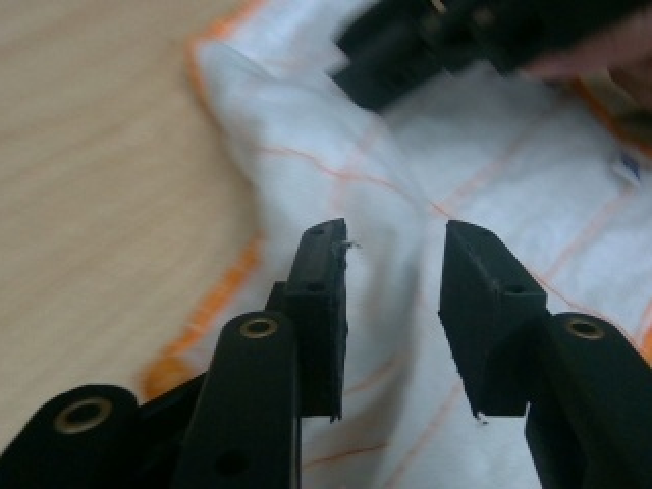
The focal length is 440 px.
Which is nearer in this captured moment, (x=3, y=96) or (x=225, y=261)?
(x=225, y=261)

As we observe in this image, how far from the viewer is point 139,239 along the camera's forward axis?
0.513 feet

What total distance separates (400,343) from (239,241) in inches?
2.62

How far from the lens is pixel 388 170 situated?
0.515ft

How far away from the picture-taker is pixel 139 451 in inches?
2.32

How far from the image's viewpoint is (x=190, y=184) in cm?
17.0

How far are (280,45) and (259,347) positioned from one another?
0.599 ft

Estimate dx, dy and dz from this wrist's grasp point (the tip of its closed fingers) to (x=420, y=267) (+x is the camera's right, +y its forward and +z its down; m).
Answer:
(0.014, 0.031, 0.000)

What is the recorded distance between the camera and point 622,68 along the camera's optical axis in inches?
6.38

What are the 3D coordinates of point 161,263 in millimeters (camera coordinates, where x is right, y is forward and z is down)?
(-55, 152, 6)

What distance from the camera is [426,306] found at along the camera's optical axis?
0.449 feet

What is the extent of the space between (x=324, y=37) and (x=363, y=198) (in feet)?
0.378

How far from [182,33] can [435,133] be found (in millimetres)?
132

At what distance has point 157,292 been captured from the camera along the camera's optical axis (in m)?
0.146

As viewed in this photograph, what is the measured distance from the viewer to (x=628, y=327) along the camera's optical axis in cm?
14.2

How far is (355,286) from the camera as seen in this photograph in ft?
0.433

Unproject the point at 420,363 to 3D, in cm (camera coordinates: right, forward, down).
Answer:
(2.9, 13.4, 3.7)

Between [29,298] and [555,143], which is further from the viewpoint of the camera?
[555,143]

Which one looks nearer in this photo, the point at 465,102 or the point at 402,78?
the point at 402,78

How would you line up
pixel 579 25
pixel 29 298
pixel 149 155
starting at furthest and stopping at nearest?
pixel 149 155 → pixel 29 298 → pixel 579 25

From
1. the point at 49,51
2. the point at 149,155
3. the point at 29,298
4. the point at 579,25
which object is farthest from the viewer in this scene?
the point at 49,51

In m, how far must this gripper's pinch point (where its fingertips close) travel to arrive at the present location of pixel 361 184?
0.042

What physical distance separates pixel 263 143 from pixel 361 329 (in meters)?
0.069

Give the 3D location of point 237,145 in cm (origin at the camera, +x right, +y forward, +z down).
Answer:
(-3.2, 16.6, -3.7)

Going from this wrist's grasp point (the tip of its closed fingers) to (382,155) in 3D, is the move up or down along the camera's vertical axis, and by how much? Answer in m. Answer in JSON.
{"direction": "up", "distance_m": 0.040}

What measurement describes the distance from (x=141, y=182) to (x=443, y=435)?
0.136m

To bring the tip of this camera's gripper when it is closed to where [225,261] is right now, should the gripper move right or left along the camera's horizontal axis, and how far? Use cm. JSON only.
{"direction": "left", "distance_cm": 5.1}
